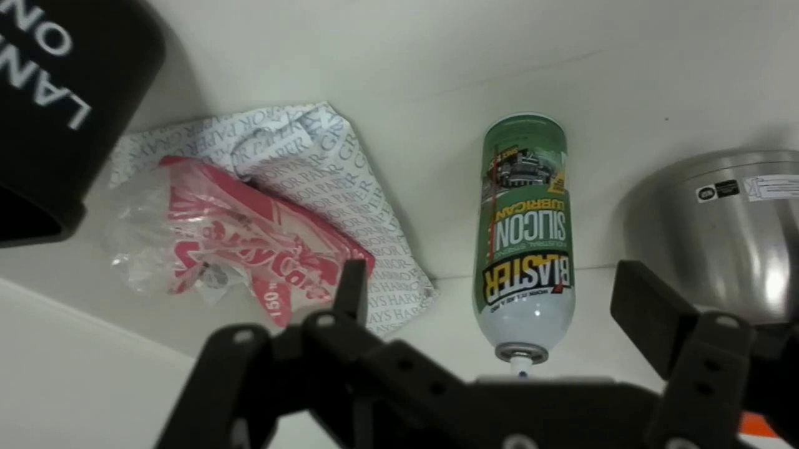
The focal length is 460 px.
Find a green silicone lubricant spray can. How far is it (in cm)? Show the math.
Pixel: (525, 267)
Edges: (477, 245), (572, 245)
Span in pixels = 572 - 477 = 95 px
Physical span ≈ 6.1 cm
Depth = focal length · physical span / span in pixels = 460 · 6.1 / 95 = 29.5 cm
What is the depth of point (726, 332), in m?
0.11
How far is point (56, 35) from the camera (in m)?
0.24
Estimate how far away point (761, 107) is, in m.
0.32
